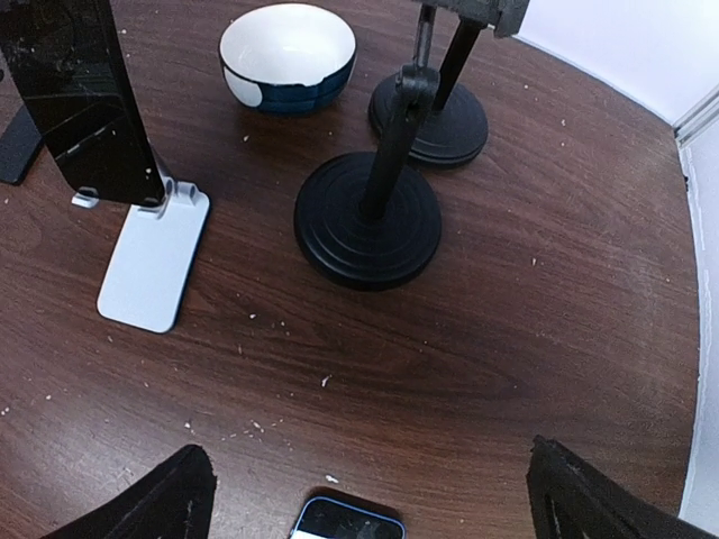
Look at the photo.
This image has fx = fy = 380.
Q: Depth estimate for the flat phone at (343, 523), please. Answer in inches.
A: Looks like 8 inches.
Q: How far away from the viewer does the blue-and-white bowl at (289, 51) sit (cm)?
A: The blue-and-white bowl at (289, 51) sits about 31 centimetres away.
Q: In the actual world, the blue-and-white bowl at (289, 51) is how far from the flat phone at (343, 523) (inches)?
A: About 15 inches, straight-line.
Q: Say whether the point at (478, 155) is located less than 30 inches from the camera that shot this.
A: Yes
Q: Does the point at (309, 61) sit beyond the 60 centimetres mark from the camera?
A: No
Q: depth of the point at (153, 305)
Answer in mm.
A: Estimated at 240 millimetres.
